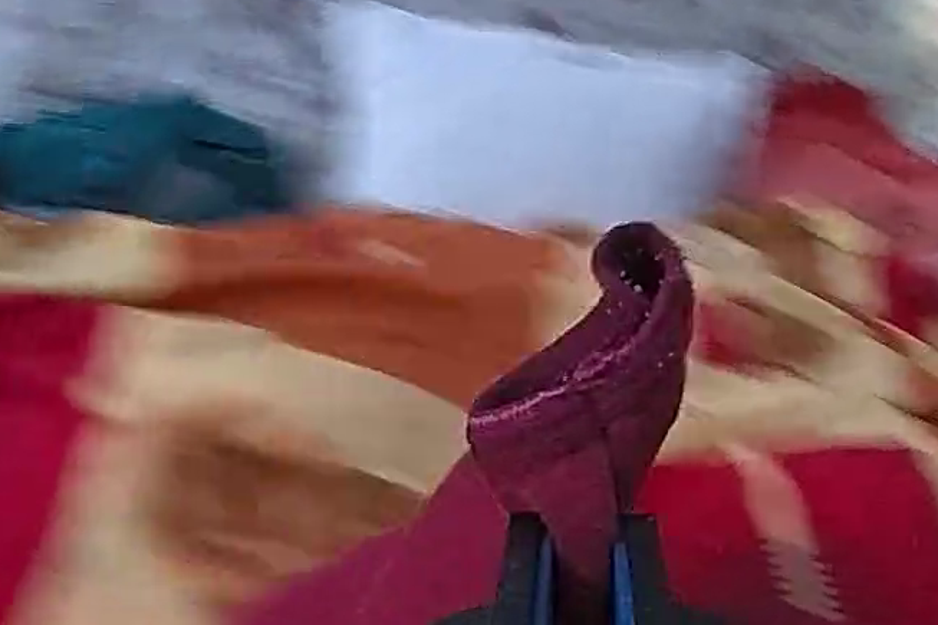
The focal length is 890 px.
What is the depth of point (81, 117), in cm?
70.7
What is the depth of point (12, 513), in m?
0.34
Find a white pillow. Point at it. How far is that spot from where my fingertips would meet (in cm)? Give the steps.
Where the fingertips would meet: pixel (579, 538), depth: about 13.1 cm
White pillow: pixel (512, 128), depth: about 79.0 cm
Ahead = object depth - fingertip depth = 79.0 - 13.1 = 65.9 cm
Right of the fingertips: about -6.2 cm
Down from the fingertips: about -19.8 cm
Total distance = sqrt(ahead^2 + right^2 + down^2) = sqrt(65.9^2 + (-6.2)^2 + (-19.8)^2) = 69.1 cm
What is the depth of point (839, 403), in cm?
57.4
